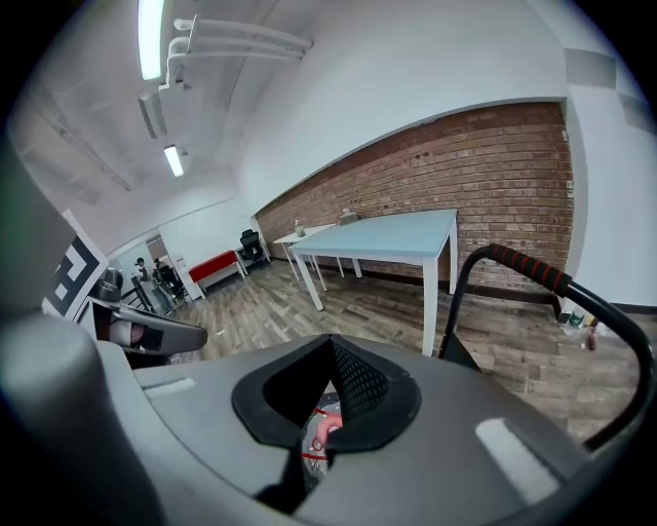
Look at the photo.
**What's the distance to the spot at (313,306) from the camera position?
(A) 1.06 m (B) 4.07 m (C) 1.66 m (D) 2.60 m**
C

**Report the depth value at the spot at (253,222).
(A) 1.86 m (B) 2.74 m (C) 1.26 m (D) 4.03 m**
D

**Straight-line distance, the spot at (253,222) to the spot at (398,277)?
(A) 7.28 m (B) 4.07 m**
B

